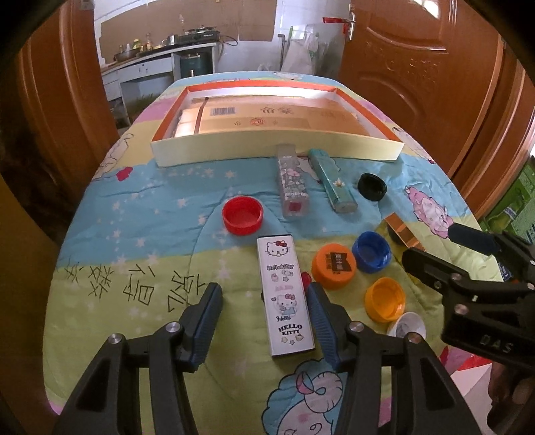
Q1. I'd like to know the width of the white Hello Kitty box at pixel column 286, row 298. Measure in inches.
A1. 1.0 in

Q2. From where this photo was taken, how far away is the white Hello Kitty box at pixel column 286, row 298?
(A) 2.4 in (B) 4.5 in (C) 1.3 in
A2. (B)

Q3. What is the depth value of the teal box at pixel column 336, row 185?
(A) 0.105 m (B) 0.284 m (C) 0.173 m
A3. (C)

